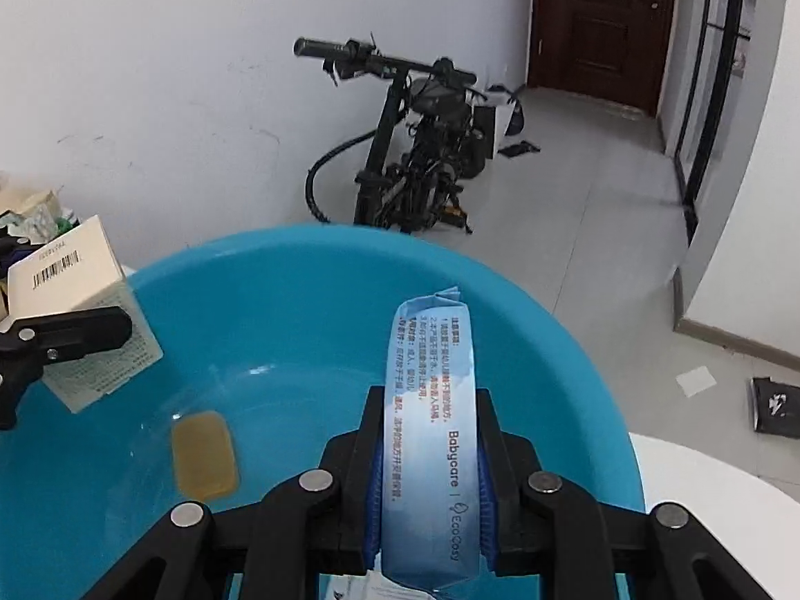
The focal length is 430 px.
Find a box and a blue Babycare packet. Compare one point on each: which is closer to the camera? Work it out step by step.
Box: at (70, 272), depth ≈ 13.7 cm
Blue Babycare packet: at (429, 431), depth ≈ 9.7 cm
Compare the depths: 9.7 < 13.7
Answer: blue Babycare packet
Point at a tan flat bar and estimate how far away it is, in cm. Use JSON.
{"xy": [206, 455], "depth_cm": 24.0}
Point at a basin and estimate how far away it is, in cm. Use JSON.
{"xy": [301, 272], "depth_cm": 28.2}
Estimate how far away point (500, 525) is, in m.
0.07
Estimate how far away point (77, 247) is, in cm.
14.6
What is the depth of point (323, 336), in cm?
29.9
